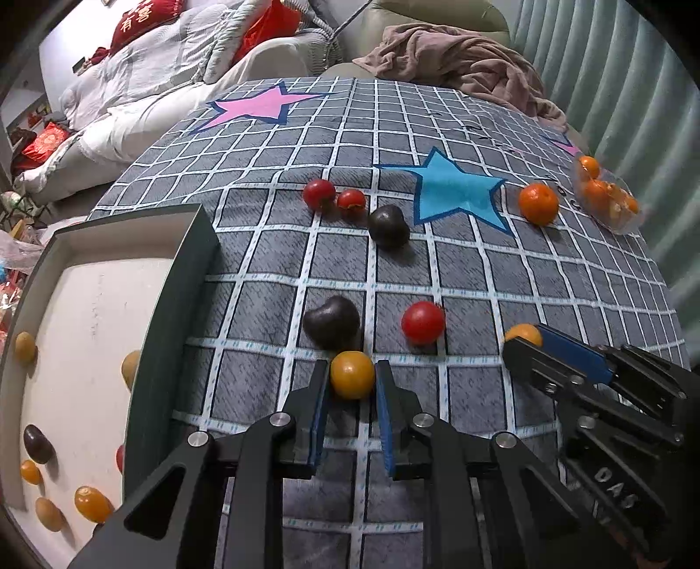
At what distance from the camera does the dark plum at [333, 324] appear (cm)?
12.2 centimeters.
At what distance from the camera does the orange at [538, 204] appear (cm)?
17.7 centimeters.
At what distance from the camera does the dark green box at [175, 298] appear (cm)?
11.9 centimeters.
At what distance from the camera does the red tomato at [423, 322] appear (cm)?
12.6 centimeters.
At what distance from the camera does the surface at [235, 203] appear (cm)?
18.5 centimeters.
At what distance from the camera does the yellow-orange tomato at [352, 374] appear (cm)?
10.9 centimeters.
